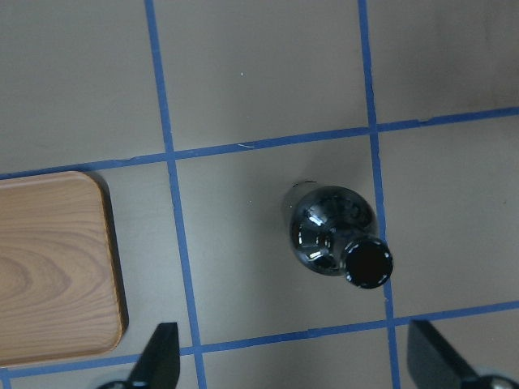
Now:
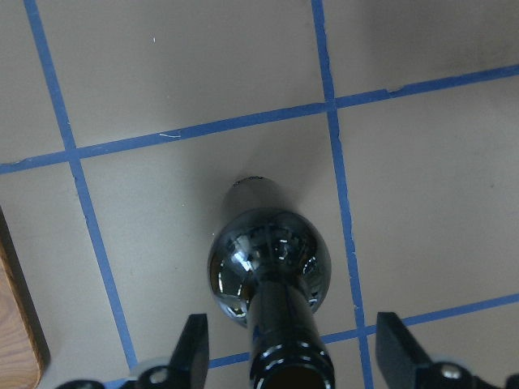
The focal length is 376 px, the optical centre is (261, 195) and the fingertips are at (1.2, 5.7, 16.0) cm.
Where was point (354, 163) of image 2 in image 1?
[390, 176]
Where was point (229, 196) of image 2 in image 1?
[289, 195]
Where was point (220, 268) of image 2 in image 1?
[300, 230]
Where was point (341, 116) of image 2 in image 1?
[381, 138]
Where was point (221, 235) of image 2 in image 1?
[297, 208]
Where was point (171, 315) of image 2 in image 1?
[233, 292]
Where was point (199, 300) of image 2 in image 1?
[257, 281]
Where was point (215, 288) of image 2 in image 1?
[296, 244]
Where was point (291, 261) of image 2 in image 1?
[353, 219]
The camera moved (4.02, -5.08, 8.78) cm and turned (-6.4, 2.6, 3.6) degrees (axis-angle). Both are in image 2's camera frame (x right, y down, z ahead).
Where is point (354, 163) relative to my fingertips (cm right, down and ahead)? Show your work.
In image 1: (390, 176)
Lens distortion: small
Without the rotation = (390, 176) rotated by (6.4, -2.6, -3.6) degrees = (370, 127)
Shift in y = 127 - 163 = -36 px
Pixels from centre = 127 - 195 = -68 px
Depth = (focal length · move down - pixels from centre · move ahead) / shift = (376 · (-5.08) - (-68) · 8.78) / (-36) = (-1910.08 - (-597.04)) / (-36) = -1313.04 / (-36) = 36.5 cm
Right of the camera = (x - centre x) · depth / focal length = (354 - 261) · 36.5 / 376 = 9.0 cm
Down from the camera = (y - centre y) · depth / focal length = (163 - 195) · 36.5 / 376 = -3.1 cm
From the fingertips = (right, down, depth) - fingertips = (9.0, -3.1, 36.5) - (1.2, 5.7, 16.0) = (7.8, -8.8, 20.5) cm
Between the fingers? no
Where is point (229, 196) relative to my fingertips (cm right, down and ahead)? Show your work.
In image 1: (289, 195)
Lens distortion: small
Without the rotation = (289, 195) rotated by (6.4, -2.6, -3.6) degrees = (271, 152)
Shift in y = 152 - 196 = -44 px
Pixels from centre = 152 - 195 = -43 px
Depth = (focal length · move down - pixels from centre · move ahead) / shift = (376 · (-5.08) - (-43) · 8.78) / (-44) = (-1910.08 - (-377.54)) / (-44) = -1532.54 / (-44) = 34.8 cm
Right of the camera = (x - centre x) · depth / focal length = (229 - 261) · 34.8 / 376 = -3.0 cm
Down from the camera = (y - centre y) · depth / focal length = (196 - 195) · 34.8 / 376 = 0.1 cm
From the fingertips = (right, down, depth) - fingertips = (-3.0, 0.1, 34.8) - (1.2, 5.7, 16.0) = (-4.2, -5.6, 18.8) cm
Between the fingers? no
